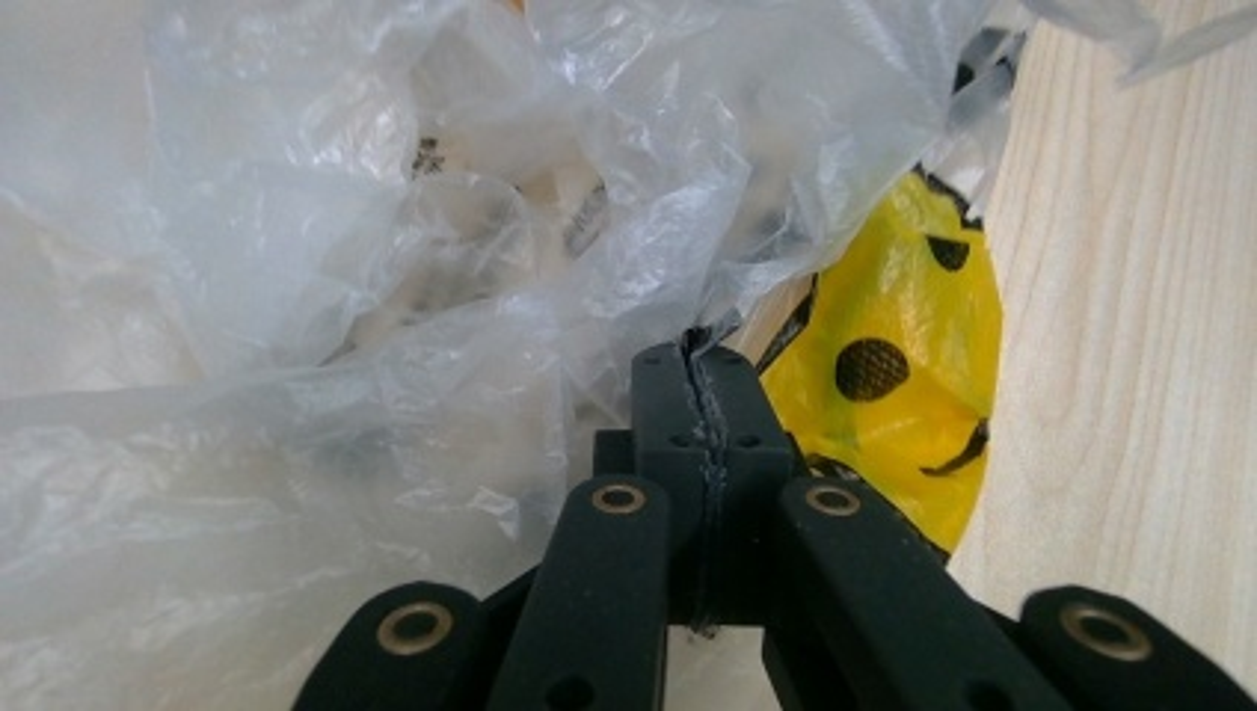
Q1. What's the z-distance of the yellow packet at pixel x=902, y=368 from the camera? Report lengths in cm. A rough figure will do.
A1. 9 centimetres

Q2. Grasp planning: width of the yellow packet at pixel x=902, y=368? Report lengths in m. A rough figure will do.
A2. 0.03 metres

